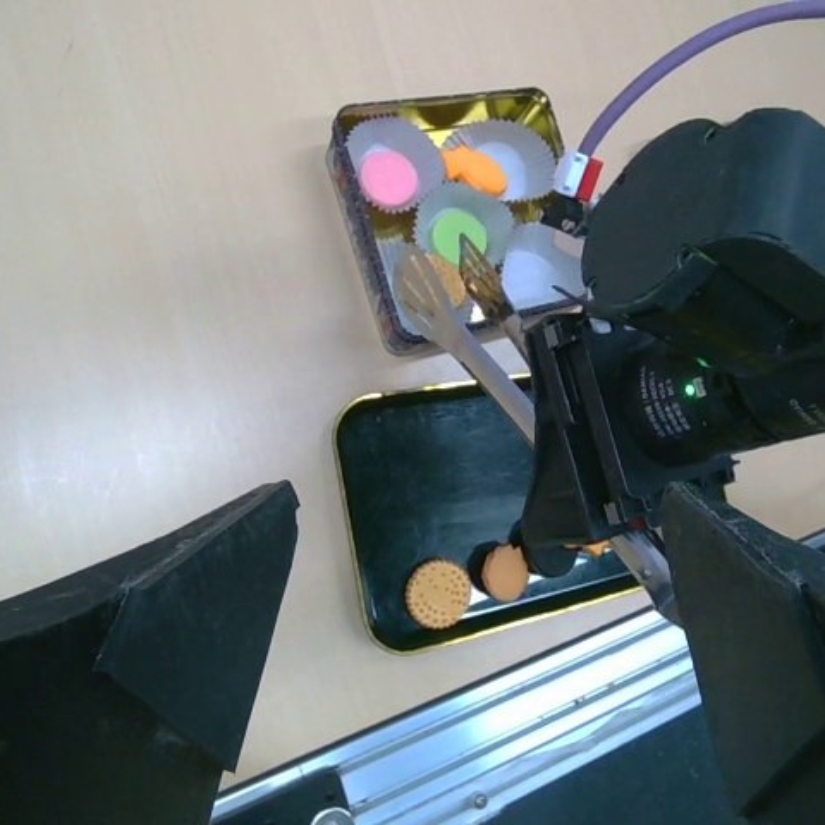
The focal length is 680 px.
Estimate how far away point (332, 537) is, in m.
0.47
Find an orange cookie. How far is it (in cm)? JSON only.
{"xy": [437, 592], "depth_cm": 47.9}
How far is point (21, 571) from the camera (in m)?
0.40
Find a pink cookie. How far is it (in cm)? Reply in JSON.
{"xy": [387, 172], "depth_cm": 50.0}
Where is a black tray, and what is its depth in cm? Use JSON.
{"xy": [433, 463], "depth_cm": 50.1}
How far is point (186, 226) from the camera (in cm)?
46.1
